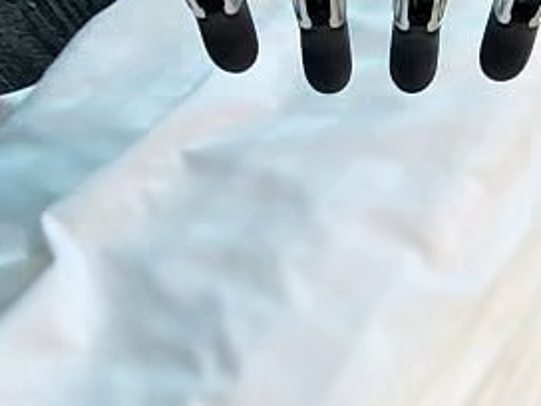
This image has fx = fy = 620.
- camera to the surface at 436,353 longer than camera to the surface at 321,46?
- Yes.
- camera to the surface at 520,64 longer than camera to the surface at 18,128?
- No.
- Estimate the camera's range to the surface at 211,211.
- 26.8 centimetres.
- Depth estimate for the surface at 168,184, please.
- 27.3 centimetres.
